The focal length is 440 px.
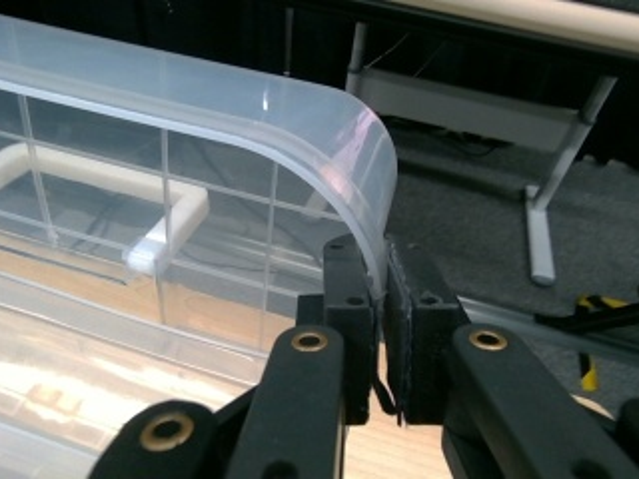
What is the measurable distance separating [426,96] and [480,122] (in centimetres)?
20.5

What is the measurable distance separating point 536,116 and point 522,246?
430 millimetres

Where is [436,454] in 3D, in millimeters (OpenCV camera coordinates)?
(88, 162, 322)

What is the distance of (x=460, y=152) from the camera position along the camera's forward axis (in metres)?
1.838

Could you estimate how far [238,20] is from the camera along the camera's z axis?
5.958ft

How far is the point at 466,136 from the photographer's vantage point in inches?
74.90

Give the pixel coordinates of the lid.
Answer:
(212, 110)

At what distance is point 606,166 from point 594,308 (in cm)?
90.8

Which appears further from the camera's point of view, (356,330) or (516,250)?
(516,250)

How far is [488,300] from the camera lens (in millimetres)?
1285

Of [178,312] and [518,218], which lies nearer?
[178,312]

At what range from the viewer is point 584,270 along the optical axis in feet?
4.590

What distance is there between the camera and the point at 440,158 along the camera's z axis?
179.4 centimetres

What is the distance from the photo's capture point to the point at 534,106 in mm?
1370

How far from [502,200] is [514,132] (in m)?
0.283

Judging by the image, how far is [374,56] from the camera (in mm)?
1517

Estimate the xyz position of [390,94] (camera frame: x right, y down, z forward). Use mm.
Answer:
(244, -496, 1478)

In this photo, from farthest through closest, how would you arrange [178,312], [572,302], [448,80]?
[448,80]
[572,302]
[178,312]
